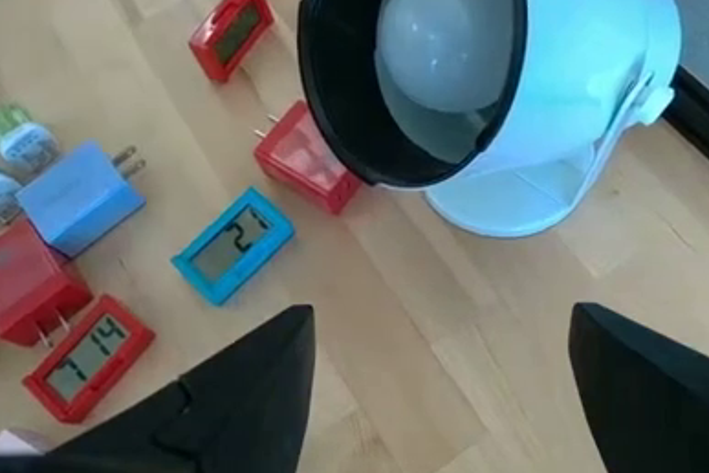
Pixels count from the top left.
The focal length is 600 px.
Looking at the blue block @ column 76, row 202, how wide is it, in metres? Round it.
0.05 metres.
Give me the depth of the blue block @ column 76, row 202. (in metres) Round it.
0.34 metres.
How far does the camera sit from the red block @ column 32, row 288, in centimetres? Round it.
33 centimetres.
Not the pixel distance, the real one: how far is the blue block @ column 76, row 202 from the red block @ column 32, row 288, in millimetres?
54 millimetres.
